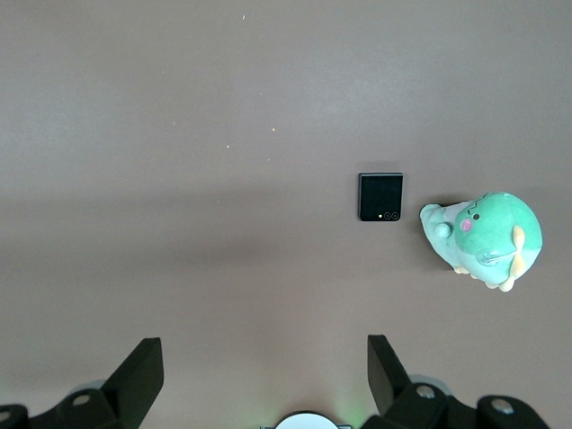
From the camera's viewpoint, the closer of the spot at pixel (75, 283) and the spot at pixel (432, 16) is the spot at pixel (432, 16).
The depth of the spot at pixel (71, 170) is 61.3 cm.
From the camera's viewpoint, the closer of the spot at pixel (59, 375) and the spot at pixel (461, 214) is the spot at pixel (461, 214).
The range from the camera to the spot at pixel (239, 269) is 64.4 cm.
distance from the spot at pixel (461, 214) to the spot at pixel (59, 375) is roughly 81.8 cm
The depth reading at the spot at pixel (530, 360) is 66.6 cm.
